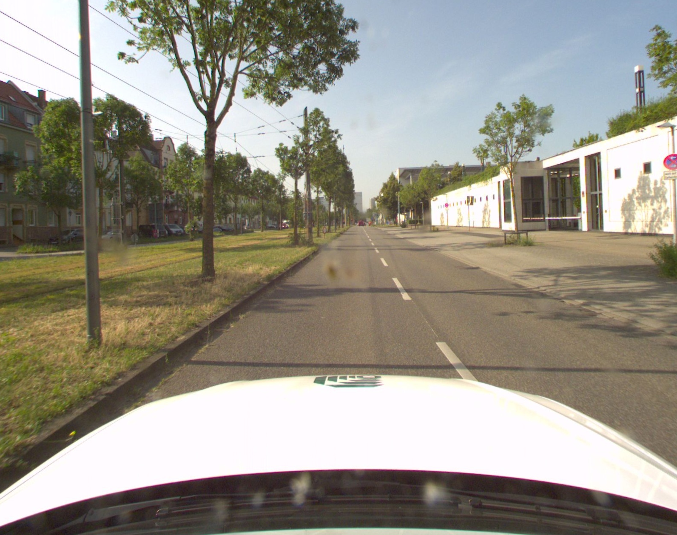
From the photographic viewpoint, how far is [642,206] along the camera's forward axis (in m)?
21.2

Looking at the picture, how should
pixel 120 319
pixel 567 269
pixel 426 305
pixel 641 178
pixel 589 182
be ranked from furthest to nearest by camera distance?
1. pixel 589 182
2. pixel 641 178
3. pixel 567 269
4. pixel 426 305
5. pixel 120 319

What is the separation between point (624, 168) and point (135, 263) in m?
24.9

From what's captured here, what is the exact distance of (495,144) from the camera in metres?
22.2

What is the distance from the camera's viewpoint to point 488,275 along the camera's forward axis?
37.0 feet

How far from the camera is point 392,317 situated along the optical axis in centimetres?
653

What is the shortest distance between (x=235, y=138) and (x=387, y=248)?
11.9m

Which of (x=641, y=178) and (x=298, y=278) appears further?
(x=641, y=178)

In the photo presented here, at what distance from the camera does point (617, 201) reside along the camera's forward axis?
23247 millimetres

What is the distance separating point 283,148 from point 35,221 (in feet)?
126

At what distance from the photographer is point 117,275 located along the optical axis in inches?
458

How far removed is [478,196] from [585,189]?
24269mm

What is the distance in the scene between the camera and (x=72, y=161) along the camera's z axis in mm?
24098

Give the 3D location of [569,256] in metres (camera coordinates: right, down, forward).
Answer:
(7.89, -0.41, 14.05)

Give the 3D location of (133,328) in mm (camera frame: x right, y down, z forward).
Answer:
(-2584, 745, 5366)

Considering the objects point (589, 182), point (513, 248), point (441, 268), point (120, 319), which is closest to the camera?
point (120, 319)

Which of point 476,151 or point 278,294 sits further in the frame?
point 476,151

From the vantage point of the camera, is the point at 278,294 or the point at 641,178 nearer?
the point at 278,294

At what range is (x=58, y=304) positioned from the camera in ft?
24.4

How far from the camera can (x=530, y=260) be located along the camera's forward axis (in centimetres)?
1375

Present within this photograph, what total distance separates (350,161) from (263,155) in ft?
82.9

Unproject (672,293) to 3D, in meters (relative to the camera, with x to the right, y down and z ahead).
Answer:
(6.08, 0.45, 7.54)

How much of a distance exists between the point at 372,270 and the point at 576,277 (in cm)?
533
